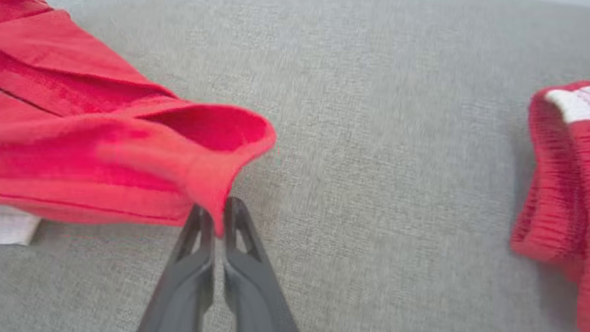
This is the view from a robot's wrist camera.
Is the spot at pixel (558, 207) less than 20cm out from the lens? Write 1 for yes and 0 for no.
1
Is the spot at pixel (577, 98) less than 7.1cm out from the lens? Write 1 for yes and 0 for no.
0
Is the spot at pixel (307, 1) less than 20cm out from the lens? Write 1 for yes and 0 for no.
0
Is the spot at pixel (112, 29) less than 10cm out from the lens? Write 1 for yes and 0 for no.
0
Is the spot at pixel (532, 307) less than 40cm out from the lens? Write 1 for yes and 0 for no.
1
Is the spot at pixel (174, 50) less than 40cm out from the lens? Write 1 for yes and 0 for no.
1
